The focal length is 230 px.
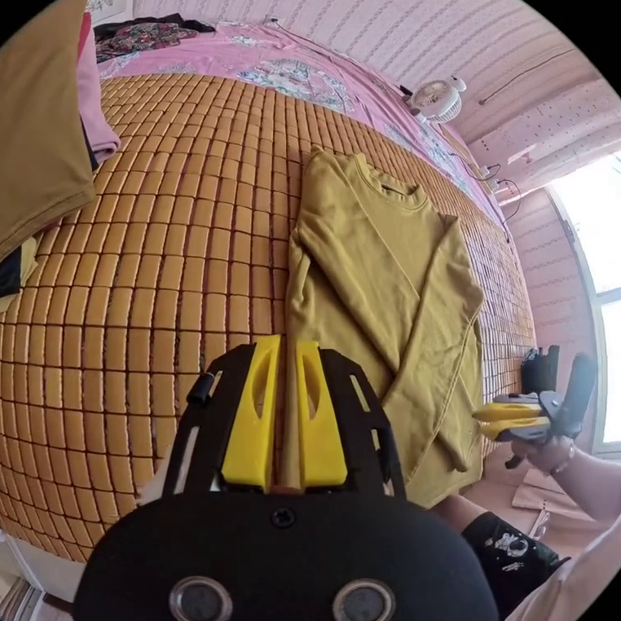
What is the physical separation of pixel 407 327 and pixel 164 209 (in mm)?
340

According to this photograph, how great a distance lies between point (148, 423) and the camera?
151 mm

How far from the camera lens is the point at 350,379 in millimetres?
93

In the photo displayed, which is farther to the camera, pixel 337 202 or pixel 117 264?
pixel 337 202

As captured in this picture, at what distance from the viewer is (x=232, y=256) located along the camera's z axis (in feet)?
0.75

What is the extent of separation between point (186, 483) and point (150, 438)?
0.513 feet

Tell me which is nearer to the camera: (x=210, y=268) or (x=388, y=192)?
(x=210, y=268)

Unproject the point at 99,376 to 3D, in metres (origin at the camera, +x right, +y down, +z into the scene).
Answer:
(-0.185, 0.053, 0.142)

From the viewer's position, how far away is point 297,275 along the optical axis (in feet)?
0.78

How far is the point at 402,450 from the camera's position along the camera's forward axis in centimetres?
25.8

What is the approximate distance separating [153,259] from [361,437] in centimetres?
23.1

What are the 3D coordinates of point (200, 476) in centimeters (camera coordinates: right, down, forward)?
(-3.1, 4.7, 5.0)

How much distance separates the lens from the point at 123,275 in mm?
174

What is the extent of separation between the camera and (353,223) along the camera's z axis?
1.015 feet

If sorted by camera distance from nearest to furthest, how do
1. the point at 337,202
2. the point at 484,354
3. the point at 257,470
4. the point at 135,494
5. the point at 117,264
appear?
the point at 257,470 < the point at 135,494 < the point at 117,264 < the point at 337,202 < the point at 484,354

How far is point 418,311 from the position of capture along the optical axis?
0.33m

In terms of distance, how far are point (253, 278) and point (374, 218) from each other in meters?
0.22

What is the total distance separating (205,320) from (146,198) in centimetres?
16.3

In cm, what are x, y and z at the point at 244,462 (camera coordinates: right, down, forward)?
(-1.9, 4.5, 5.7)

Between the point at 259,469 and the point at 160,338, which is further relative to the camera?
the point at 160,338

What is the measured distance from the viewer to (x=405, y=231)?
0.38 metres

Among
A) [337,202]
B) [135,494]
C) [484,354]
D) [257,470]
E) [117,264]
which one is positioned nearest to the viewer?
[257,470]

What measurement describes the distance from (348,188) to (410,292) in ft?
0.59
